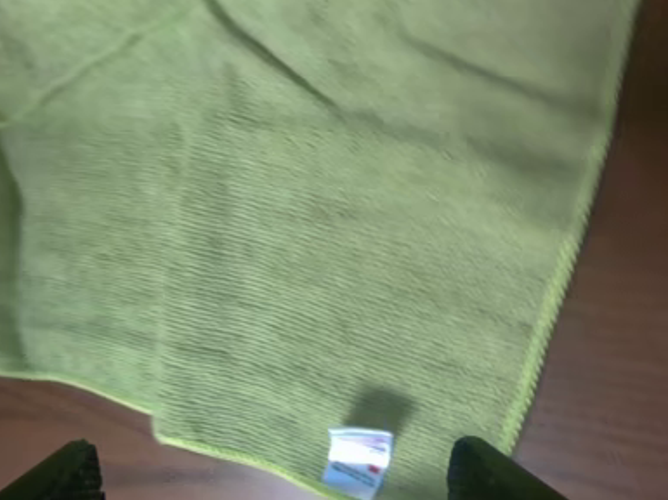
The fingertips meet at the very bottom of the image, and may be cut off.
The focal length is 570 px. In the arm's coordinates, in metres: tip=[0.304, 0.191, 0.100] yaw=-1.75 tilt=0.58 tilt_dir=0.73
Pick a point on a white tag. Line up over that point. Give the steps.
White tag: at (360, 457)
Spot straight below the gripper: (418, 352)
Offset right in the picture ≈ -0.020 m
Offset up in the picture ≈ -0.041 m
Picture right, in the arm's axes = (cos(yaw), sin(yaw)) = (cos(-1.75), sin(-1.75)) = (-0.178, -0.984)
Picture up, in the arm's axes = (-sin(yaw), cos(yaw)) = (0.984, -0.178)
Move = offset right × picture right + offset up × picture up = -0.020 × (-0.178, -0.984) + (-0.041) × (0.984, -0.178) = (-0.037, 0.027) m
Goal = tip + move = (0.304, 0.191) + (-0.037, 0.027) = (0.267, 0.218) m
Distance to move = √((-0.037)² + 0.027²) = 0.046 m
Lined up already (within 0.02 m)? 0.046 ≥ 0.02, so no
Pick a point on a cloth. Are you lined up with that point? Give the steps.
Cloth: at (269, 153)
Spot straight below the gripper: (418, 352)
Offset right in the picture ≈ -0.057 m
Offset up in the picture ≈ 0.071 m
Picture right, in the arm's axes = (cos(yaw), sin(yaw)) = (cos(-1.75), sin(-1.75)) = (-0.178, -0.984)
Picture up, in the arm's axes = (-sin(yaw), cos(yaw)) = (0.984, -0.178)
Move = offset right × picture right + offset up × picture up = -0.057 × (-0.178, -0.984) + 0.071 × (0.984, -0.178) = (0.080, 0.043) m
Goal = tip + move = (0.304, 0.191) + (0.080, 0.043) = (0.384, 0.234) m
Distance to move = √(0.080² + 0.043²) = 0.091 m
Lined up (within 0.02 m)? 0.091 ≥ 0.02, so no
